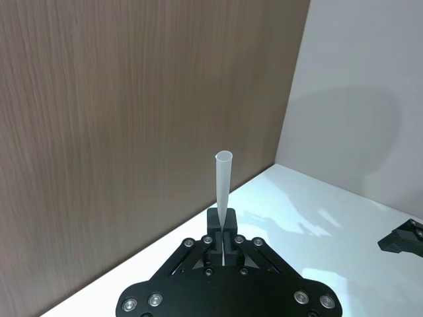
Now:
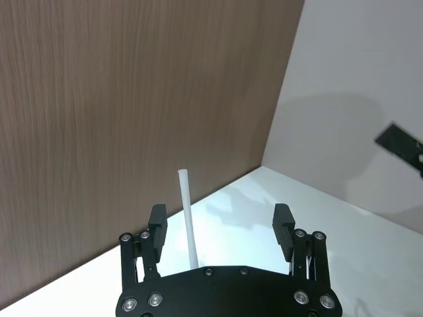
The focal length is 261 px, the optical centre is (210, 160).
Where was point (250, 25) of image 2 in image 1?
[256, 26]
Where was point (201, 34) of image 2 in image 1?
[207, 40]
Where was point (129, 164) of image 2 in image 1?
[144, 175]
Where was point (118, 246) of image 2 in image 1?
[137, 253]
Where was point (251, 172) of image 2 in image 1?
[265, 171]
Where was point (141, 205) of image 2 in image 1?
[157, 212]
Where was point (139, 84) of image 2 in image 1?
[148, 97]
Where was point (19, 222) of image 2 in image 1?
[44, 238]
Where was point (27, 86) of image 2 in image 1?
[43, 112]
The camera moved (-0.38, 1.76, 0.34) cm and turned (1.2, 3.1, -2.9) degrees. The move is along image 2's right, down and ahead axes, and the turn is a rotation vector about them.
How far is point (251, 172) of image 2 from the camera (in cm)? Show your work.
Match in image 1: (265, 171)
Lens distortion: small
Corrected for the turn = (265, 171) rotated by (-1.2, -3.1, 2.9) degrees = (250, 179)
Disparity in y = 179 − 172 = 7 px, too small to triangulate
Depth ≈ 74.4 cm
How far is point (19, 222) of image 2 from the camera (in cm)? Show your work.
Match in image 1: (44, 238)
Lens distortion: small
Corrected for the turn = (44, 238) rotated by (-1.2, -3.1, 2.9) degrees = (18, 238)
Disparity in y = 238 − 222 = 16 px
Pixels from centre = 238 − 160 = 78 px
Depth = (focal length × move down − pixels from centre × move ahead) / disparity = (261 × 1.76 − 78 × 0.34) / 16 = (459.36 − 26.52) / 16 = 432.84 / 16 = 27.1 cm
